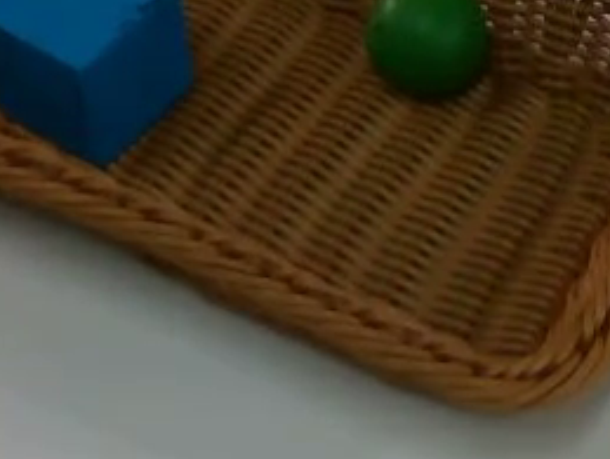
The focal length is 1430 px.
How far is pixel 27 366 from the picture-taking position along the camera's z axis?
467 millimetres

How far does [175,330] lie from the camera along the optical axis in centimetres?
47.4

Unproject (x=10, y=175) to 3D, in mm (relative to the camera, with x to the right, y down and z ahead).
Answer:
(-90, -17, 447)

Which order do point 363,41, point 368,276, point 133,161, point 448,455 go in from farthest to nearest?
point 363,41 → point 133,161 → point 368,276 → point 448,455

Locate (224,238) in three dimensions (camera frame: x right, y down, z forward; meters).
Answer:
(-0.023, 0.003, 0.423)

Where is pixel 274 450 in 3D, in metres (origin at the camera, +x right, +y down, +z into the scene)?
(-0.009, 0.068, 0.443)

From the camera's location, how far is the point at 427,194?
19.49 inches

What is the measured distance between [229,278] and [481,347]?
8.7 cm

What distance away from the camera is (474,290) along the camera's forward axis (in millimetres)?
467

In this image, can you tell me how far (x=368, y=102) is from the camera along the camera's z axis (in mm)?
525

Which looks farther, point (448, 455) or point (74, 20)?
point (74, 20)

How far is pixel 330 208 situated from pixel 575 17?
0.114 m

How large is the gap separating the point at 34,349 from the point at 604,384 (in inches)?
7.22

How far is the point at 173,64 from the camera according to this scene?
509mm

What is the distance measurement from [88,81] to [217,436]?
12.4 cm

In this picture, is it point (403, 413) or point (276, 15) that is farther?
point (276, 15)

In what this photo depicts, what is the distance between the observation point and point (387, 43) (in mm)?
510

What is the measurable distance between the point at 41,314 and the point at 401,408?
0.123 meters

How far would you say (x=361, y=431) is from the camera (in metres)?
0.447

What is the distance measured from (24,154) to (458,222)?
0.475 ft

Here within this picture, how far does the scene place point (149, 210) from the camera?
1.419ft

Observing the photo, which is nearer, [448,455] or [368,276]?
[448,455]

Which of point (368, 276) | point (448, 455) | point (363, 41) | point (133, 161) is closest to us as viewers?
point (448, 455)
